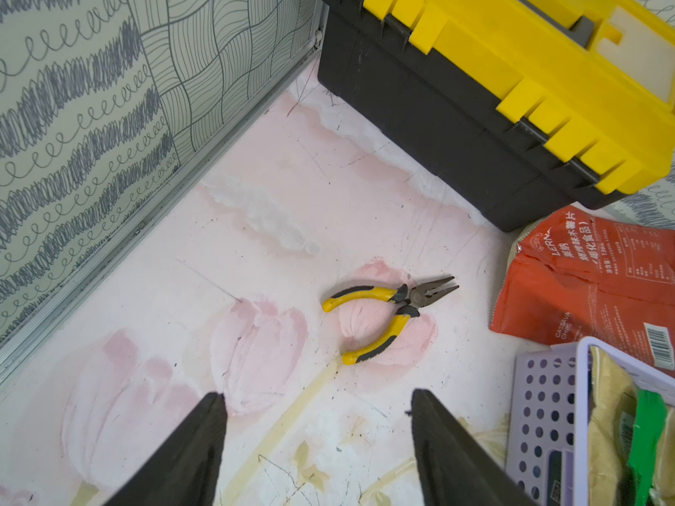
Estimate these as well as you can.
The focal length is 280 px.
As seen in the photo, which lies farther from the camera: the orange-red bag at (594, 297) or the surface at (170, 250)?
orange-red bag at (594, 297)
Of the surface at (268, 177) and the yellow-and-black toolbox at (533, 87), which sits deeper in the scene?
surface at (268, 177)
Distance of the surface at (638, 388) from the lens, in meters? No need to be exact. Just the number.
0.30
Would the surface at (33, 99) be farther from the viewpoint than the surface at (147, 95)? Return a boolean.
false
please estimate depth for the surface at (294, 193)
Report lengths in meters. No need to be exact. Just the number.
0.33
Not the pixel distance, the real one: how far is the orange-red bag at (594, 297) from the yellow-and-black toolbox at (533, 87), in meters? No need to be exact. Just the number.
0.26
